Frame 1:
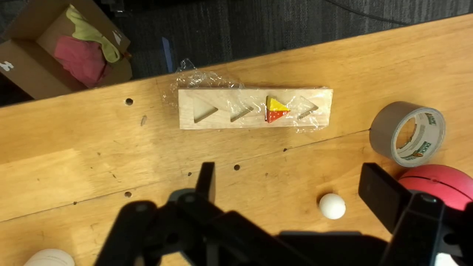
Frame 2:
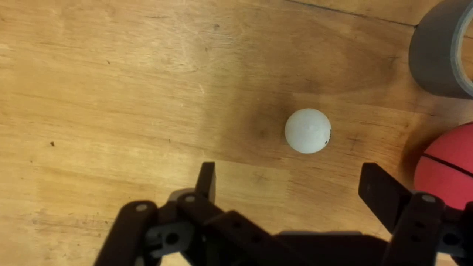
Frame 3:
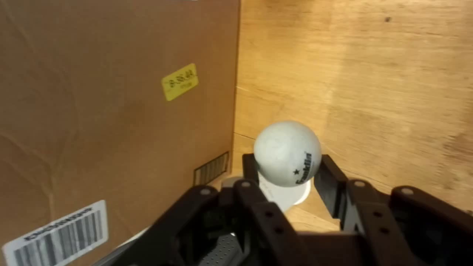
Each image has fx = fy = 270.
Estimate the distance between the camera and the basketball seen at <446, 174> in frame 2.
Around 0.206 m.

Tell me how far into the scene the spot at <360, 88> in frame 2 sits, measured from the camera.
0.255 m from the camera.

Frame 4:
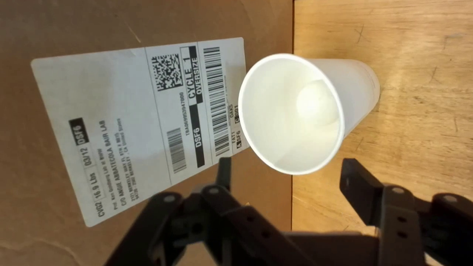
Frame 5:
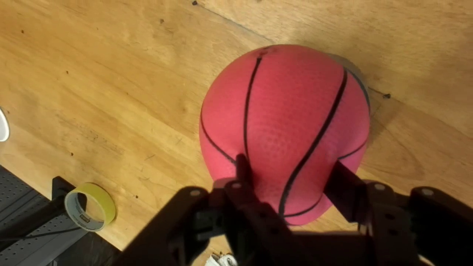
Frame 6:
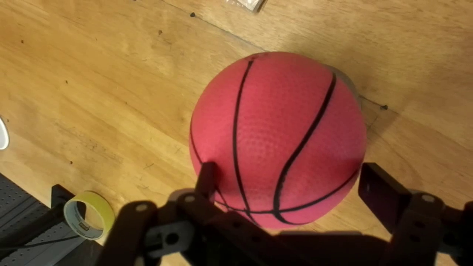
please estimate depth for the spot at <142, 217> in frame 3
I'd say 0.301 m.

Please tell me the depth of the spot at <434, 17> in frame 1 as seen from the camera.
Approximately 1.321 m.

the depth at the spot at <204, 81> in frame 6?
That's 0.312 m.

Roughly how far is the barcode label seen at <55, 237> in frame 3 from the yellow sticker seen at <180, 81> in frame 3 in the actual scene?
0.179 m

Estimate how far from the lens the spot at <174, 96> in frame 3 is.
I'd say 0.286 m.

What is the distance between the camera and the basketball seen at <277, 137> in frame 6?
Depth: 0.136 m.

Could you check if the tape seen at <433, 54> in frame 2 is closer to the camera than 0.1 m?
No

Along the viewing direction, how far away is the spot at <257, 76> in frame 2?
It's 0.250 m away.

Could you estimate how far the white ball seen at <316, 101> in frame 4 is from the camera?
I'd say 0.260 m.

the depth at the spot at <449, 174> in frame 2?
The spot at <449, 174> in frame 2 sits about 0.205 m away.

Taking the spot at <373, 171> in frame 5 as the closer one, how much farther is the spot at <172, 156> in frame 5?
By about 0.097 m.

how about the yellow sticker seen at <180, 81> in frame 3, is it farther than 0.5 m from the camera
No

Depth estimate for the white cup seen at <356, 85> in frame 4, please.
0.196 m, roughly.

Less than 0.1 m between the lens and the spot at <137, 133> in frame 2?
No

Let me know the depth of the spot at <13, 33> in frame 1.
That's 0.822 m.

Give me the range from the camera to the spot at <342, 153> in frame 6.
Roughly 0.144 m.

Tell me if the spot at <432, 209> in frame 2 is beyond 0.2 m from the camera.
No

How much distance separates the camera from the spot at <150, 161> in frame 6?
Roughly 0.388 m from the viewpoint.

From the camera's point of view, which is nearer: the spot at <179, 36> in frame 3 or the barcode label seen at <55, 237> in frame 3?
Should be the barcode label seen at <55, 237> in frame 3.

